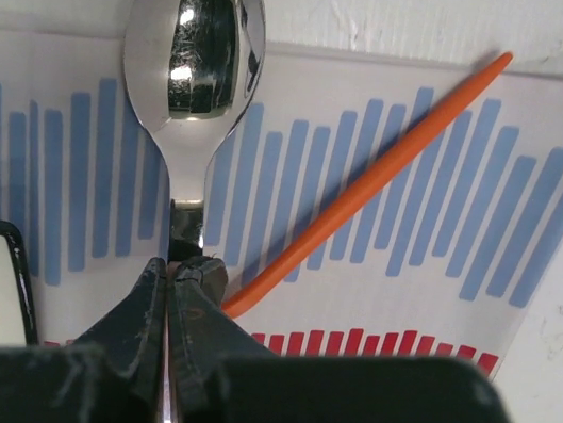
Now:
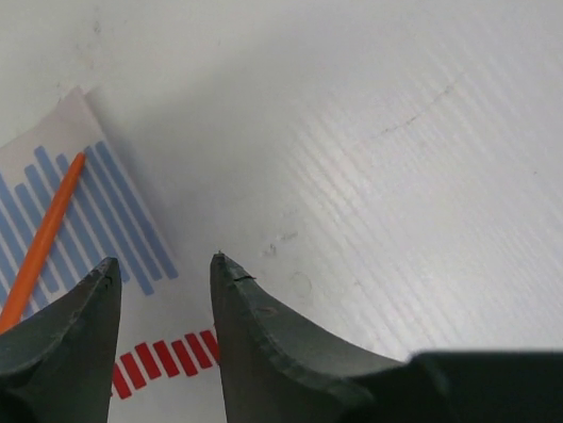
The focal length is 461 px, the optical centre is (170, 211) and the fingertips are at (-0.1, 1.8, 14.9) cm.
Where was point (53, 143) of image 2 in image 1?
[521, 110]
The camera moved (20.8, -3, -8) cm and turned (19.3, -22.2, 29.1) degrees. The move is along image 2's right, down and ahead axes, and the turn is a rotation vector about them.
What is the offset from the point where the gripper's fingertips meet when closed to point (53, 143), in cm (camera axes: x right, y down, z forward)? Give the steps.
In image 1: (521, 110)
Lens distortion: small
With the camera's turn undone = (521, 110) rotated by (-19.3, 22.2, -29.1) degrees = (757, -14)
Shift in x = 757 - 53 = 704 px
Pixels from centre = 757 - 170 = 587 px
Depth = (focal length · move right - pixels from centre · move ahead) / shift = (461 · 20.8 - 587 · (-8)) / 704 = (9588.8 - (-4696)) / 704 = 14284.8 / 704 = 20.3 cm
Right of the camera = (x - centre x) · depth / focal length = (53 - 170) · 20.3 / 461 = -5.2 cm
Down from the camera = (y - centre y) · depth / focal length = (143 - 211) · 20.3 / 461 = -3.0 cm
From the fingertips = (right, down, depth) - fingertips = (-5.2, -3.0, 20.3) - (-0.1, 1.8, 14.9) = (-5.1, -4.8, 5.4) cm
Between the fingers? no
